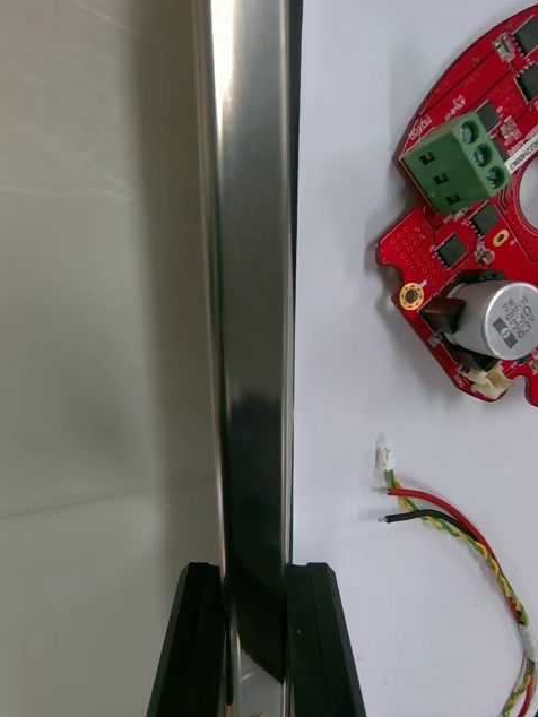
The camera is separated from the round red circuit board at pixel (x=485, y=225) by 0.118 meters.
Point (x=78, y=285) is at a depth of 0.092 meters.
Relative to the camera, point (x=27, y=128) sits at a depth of 0.081 meters.
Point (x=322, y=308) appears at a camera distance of 0.112 meters.
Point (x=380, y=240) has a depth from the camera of 0.111 meters.
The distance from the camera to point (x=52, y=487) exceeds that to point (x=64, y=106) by 0.022 meters.
